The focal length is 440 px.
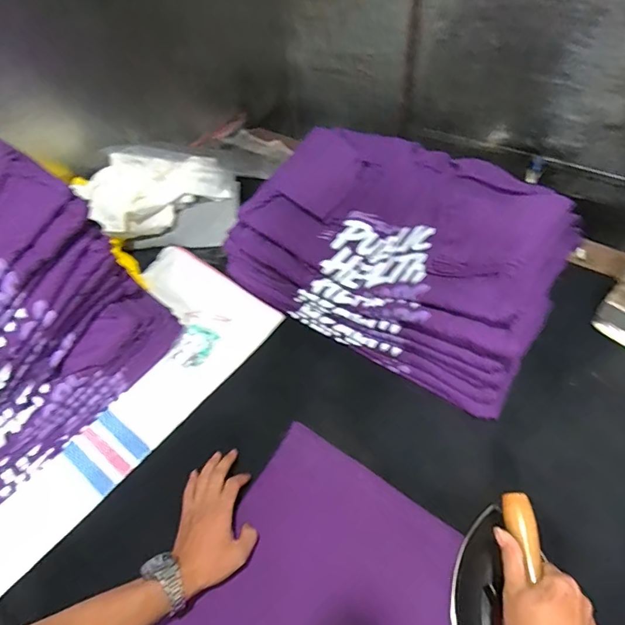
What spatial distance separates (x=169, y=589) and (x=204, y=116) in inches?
46.06

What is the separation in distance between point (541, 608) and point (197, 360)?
601 mm

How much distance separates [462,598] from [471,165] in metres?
0.69

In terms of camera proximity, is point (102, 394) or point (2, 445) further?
point (102, 394)

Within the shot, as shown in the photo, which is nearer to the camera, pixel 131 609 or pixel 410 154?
pixel 131 609

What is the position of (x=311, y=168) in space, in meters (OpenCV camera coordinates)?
(-0.003, -0.265, 0.816)

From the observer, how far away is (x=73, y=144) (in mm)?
1013

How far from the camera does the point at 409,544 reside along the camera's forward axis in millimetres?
559

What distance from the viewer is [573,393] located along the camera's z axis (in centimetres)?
67.5

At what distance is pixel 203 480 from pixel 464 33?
114.6cm

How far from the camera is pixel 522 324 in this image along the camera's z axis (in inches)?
23.96

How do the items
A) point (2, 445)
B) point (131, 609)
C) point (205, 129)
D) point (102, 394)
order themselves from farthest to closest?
point (205, 129)
point (102, 394)
point (2, 445)
point (131, 609)

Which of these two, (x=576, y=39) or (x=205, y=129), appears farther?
(x=205, y=129)

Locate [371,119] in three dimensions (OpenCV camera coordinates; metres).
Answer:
(0.179, -0.586, 1.347)

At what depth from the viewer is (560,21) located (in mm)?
971

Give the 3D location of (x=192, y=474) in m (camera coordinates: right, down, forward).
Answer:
(-0.174, 0.236, 0.644)

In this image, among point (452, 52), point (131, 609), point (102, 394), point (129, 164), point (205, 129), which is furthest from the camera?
point (205, 129)

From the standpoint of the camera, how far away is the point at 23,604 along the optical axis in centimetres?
58.9

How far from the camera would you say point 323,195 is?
0.80 m

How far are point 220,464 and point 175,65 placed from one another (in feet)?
3.39

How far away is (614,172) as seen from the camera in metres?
1.14

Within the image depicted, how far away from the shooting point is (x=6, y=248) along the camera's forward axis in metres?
0.56

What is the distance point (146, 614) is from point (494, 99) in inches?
50.23
